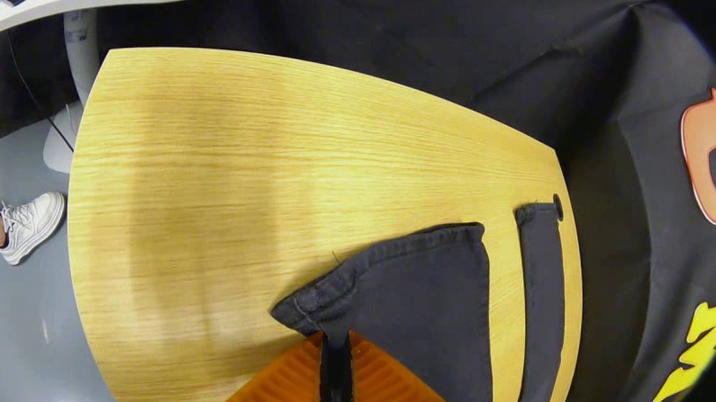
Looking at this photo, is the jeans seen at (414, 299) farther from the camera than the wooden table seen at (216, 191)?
Yes.
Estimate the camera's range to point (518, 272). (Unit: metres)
Around 0.301 metres.
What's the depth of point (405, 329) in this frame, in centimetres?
Around 17.0 centimetres.
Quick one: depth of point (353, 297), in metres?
Around 0.156 metres.
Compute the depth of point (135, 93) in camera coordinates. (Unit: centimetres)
Around 11.5 centimetres.
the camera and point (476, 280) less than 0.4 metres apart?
Yes.
